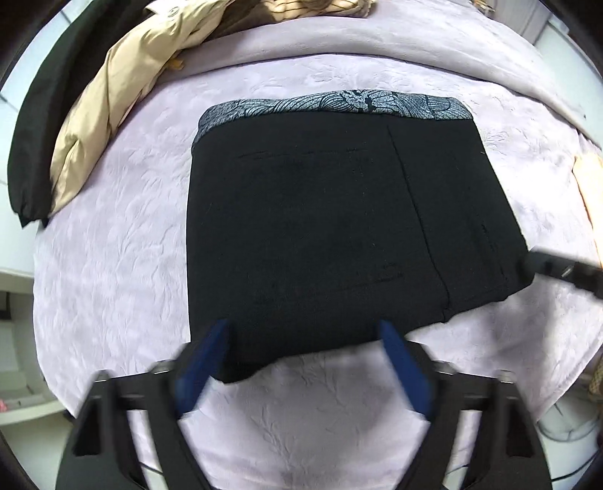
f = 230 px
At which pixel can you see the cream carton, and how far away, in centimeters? not in this picture
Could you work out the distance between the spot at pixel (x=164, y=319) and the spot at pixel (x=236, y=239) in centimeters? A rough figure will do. 14 cm
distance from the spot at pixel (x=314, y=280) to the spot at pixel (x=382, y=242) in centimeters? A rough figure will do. 5 cm
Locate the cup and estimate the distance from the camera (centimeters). not visible
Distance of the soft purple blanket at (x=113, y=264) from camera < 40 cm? yes
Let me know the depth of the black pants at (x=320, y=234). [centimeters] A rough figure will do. 14 cm
